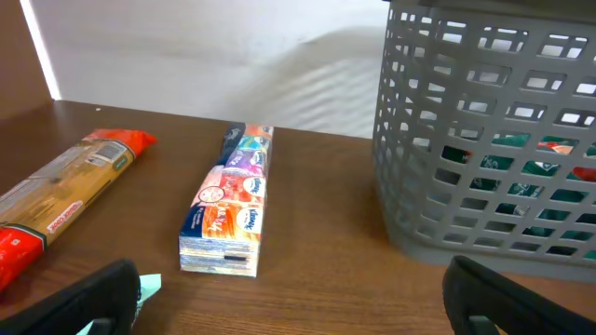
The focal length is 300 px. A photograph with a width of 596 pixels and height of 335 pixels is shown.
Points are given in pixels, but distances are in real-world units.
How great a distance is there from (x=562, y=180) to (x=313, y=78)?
1.356 feet

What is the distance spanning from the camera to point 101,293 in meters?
0.073

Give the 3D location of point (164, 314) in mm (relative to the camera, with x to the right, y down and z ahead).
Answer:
(-114, 124, 254)

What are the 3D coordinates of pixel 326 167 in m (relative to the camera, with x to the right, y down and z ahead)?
(0.045, -0.001, 0.500)

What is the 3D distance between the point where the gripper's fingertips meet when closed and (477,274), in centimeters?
5.2

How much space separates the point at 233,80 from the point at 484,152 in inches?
18.31

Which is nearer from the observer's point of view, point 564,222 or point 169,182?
point 564,222

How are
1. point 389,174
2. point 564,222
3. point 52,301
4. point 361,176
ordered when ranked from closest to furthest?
point 52,301 < point 564,222 < point 389,174 < point 361,176

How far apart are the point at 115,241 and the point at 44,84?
19.54 inches

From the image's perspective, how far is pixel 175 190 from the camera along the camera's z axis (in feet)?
1.331

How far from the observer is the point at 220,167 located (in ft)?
1.186

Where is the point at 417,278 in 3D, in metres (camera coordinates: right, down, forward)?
(0.125, 0.116, 0.317)

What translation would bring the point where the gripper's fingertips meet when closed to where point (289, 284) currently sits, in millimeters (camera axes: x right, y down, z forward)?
(-8, 80, 200)

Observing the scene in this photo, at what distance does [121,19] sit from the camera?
542mm

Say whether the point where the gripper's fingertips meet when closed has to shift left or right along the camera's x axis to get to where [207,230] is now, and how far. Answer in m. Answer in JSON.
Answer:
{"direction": "left", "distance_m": 0.082}

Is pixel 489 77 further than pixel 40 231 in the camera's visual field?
No

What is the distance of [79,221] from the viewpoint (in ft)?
1.104

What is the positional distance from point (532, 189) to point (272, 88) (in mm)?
445

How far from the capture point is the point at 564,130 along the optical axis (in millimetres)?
219

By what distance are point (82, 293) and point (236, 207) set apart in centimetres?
23.6

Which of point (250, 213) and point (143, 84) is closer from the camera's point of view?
point (250, 213)

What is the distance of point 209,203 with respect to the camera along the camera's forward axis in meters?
0.303

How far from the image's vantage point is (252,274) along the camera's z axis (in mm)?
293

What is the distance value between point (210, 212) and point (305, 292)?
0.391 ft

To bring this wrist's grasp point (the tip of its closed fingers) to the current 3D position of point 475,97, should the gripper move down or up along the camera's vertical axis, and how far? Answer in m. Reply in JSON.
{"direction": "up", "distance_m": 0.086}

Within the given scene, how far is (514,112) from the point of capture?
0.226 meters

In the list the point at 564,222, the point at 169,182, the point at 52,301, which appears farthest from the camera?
the point at 169,182
